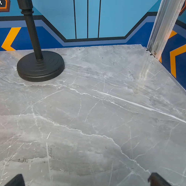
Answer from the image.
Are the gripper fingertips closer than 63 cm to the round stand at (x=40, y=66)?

yes

